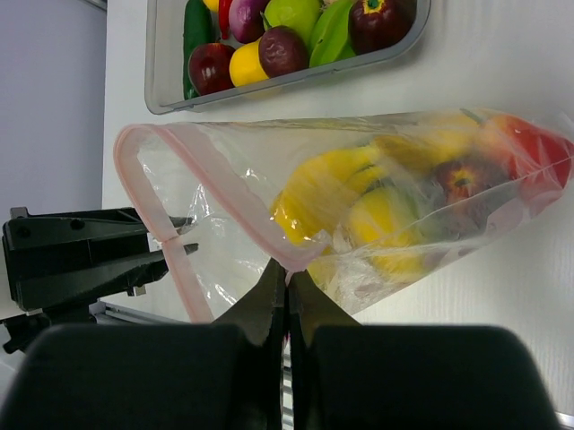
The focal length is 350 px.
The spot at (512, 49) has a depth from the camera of 13.5 inches.
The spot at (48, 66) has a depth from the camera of 28.7 inches.
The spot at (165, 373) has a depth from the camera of 1.2 inches.
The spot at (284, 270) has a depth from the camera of 4.8 inches.
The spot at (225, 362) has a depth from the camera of 1.3 inches.
